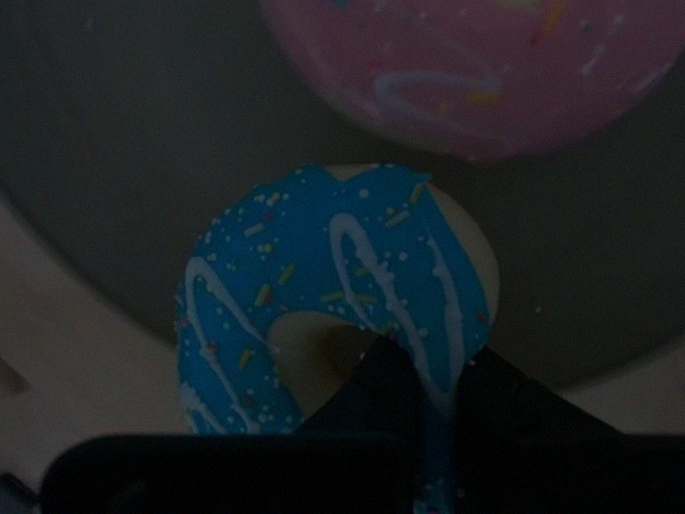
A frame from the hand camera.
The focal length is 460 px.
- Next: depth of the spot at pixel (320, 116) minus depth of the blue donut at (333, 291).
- 29 millimetres
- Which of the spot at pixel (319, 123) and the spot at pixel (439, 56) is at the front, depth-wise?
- the spot at pixel (439, 56)
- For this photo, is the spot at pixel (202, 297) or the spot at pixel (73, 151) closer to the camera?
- the spot at pixel (202, 297)
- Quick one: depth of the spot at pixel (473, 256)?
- 83 millimetres
